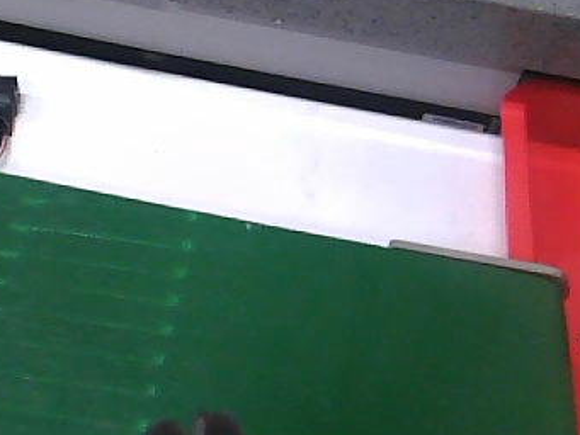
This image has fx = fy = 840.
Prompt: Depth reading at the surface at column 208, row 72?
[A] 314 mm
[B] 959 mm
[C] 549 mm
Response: [C]

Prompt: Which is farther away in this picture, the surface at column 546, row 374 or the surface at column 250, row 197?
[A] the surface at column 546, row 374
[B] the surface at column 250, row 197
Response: [B]

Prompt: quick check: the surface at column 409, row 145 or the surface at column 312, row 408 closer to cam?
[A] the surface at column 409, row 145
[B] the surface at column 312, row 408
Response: [B]

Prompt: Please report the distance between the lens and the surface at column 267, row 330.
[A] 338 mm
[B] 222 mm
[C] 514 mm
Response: [A]

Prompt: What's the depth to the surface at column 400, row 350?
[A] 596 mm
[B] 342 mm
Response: [B]

